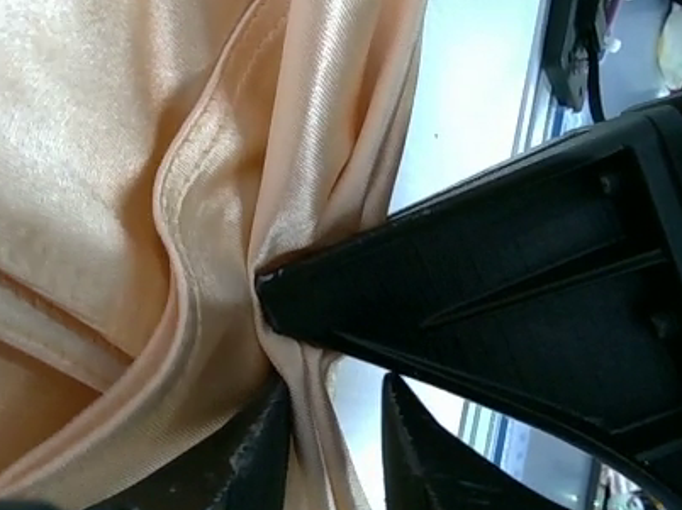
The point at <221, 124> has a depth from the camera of 13.4 centimetres.
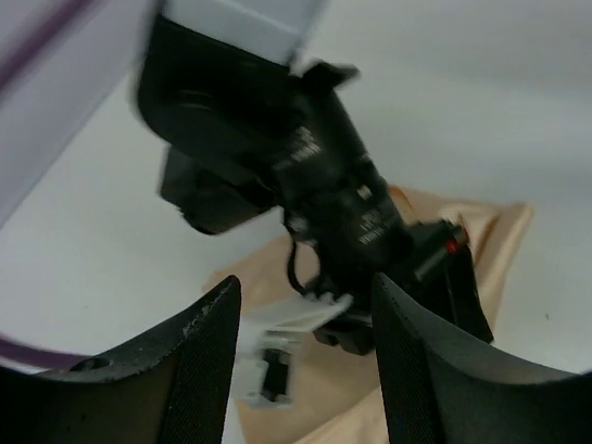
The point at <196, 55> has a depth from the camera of 16.0 centimetres.
